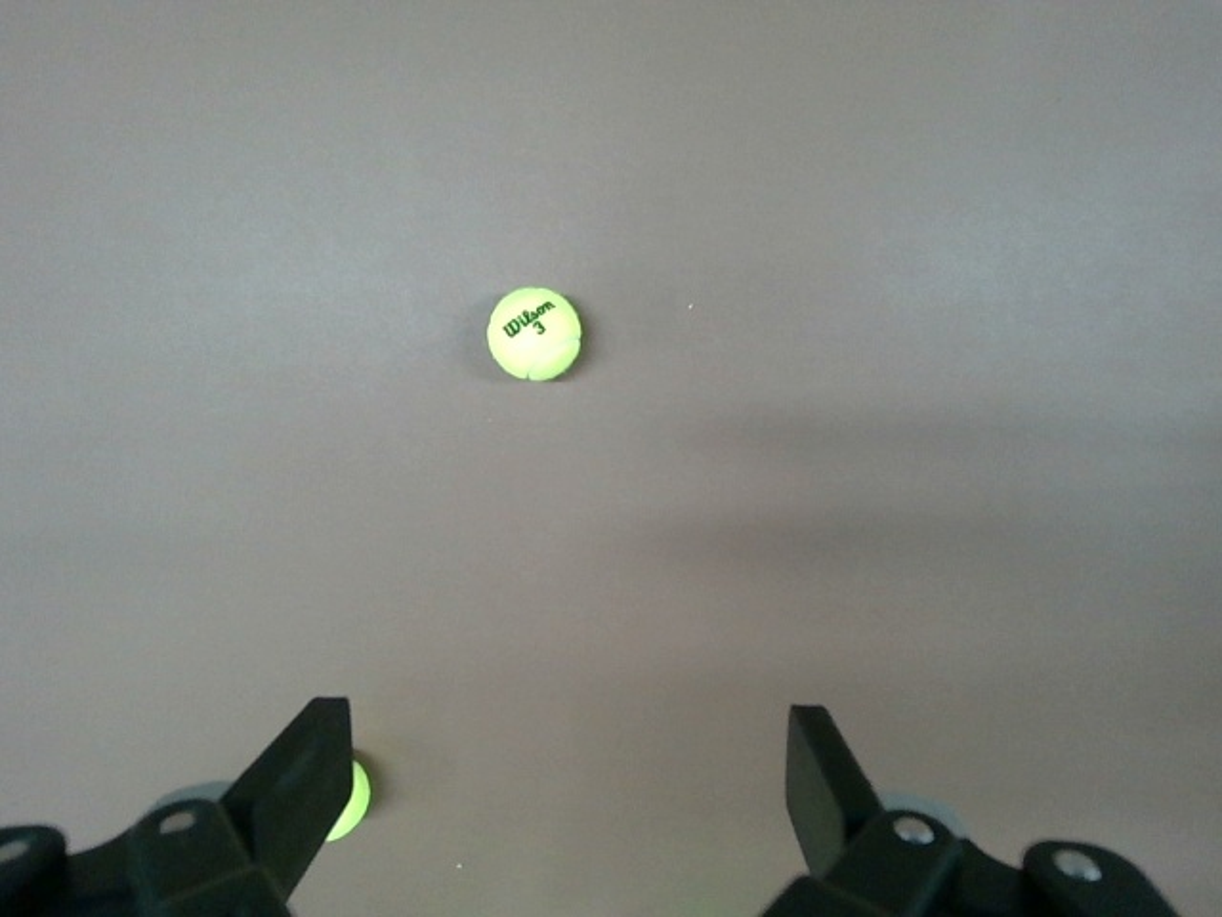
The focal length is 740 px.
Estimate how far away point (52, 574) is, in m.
0.605
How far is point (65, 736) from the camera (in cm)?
62.8
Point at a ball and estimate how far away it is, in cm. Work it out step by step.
Pixel: (537, 335)
Opposite edges: (485, 334), (583, 334)
Span in pixels = 583 - 485 = 98 px
Real span ≈ 7.0 cm
Distance = focal length × real span / span in pixels = 740 × 7.0 / 98 = 52.9 cm
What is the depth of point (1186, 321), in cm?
59.6
